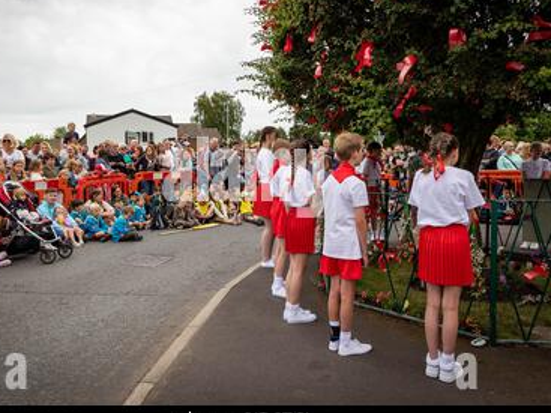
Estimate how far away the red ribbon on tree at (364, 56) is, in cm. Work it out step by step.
Opposite edges: (363, 40), (360, 72)
Physical size ≈ 36.2 cm
Size in the image = √((363 - 360)² + (72 - 40)²) = 32 px
Focal length ≈ 550 px
Distance = focal length × physical size / size in the image = 550 × 36.2 / 32 = 622.2 cm
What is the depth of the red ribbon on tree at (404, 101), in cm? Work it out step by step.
Opposite edges: (414, 86), (393, 117)
Physical size ≈ 40.0 cm
Size in the image = √((414 - 393)² + (117 - 86)²) = 37 px
Distance = focal length × physical size / size in the image = 550 × 40.0 / 37 = 594.6 cm
